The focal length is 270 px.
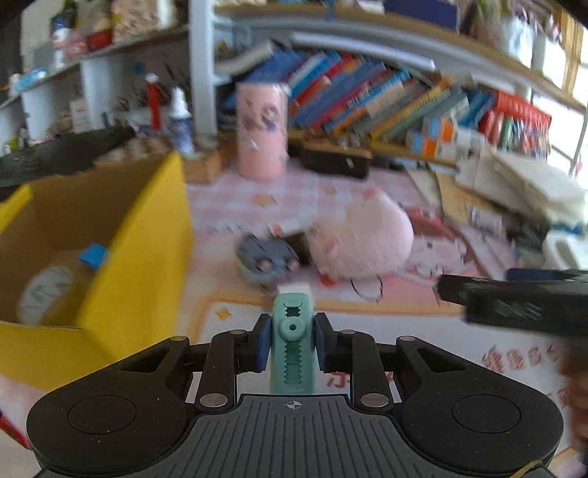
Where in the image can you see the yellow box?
[147,235]

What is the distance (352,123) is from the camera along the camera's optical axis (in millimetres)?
564

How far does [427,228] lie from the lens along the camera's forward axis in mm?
376

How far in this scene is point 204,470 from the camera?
38mm

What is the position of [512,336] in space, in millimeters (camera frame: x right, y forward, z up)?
(246, 229, -94)

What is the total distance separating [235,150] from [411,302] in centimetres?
42.6

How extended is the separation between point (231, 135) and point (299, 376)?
20.23 inches

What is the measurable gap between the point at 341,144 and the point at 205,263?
31.9 cm

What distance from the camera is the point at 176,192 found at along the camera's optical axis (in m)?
0.245

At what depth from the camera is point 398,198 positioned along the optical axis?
0.440m

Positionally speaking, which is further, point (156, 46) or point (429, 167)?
point (156, 46)

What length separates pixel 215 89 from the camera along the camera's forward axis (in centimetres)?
48.6

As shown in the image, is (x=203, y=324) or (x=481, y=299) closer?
(x=481, y=299)

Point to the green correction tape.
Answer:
(292, 342)

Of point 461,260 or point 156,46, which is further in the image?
point 156,46

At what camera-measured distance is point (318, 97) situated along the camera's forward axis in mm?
529

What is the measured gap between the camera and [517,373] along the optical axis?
0.194 meters

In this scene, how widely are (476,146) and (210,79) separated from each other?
1.942 feet

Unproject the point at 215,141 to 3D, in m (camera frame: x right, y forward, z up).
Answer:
(-0.155, 0.486, 0.218)
